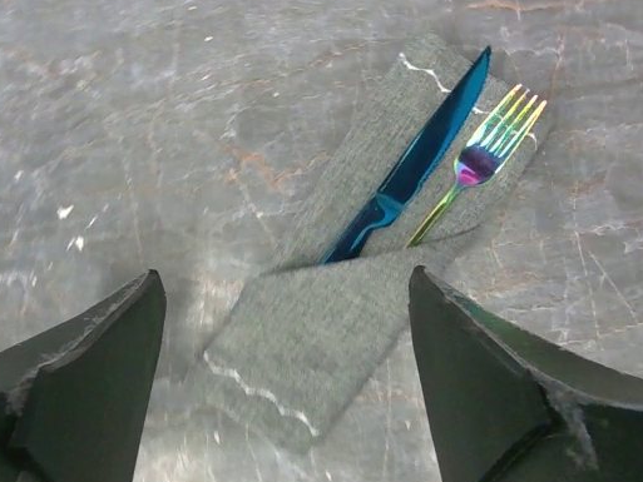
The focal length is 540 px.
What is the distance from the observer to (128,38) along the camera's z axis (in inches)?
14.43

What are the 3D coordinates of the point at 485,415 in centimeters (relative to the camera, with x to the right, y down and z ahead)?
(2.8, 2.9, 9.4)

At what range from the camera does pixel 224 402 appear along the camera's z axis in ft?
1.029

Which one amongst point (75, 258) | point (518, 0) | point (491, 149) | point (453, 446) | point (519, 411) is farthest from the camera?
point (75, 258)

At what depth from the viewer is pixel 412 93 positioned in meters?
0.320

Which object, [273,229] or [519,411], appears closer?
[519,411]

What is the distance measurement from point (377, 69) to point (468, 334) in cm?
27.4

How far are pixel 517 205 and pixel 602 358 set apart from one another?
0.324 ft

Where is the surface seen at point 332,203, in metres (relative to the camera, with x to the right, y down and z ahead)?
(0.006, -0.023, 0.328)

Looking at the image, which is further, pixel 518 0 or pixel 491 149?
pixel 518 0

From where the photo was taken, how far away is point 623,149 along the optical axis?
12.77 inches

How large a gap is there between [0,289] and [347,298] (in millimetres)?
245

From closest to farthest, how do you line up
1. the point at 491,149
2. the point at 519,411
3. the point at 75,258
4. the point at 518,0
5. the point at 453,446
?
the point at 519,411, the point at 453,446, the point at 491,149, the point at 518,0, the point at 75,258

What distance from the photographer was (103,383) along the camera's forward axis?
0.099 m

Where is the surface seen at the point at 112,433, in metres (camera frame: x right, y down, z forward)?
(-0.041, 0.037, 0.104)

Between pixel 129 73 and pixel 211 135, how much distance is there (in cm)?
7.6

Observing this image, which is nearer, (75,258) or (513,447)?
(513,447)

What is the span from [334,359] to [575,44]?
0.239 metres

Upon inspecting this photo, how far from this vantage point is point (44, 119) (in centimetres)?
37.0

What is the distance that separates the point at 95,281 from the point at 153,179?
0.079 m

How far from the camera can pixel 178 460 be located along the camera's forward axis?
344 millimetres

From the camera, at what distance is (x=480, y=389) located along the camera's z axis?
9.6 cm

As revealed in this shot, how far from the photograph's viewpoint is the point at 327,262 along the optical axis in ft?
1.063
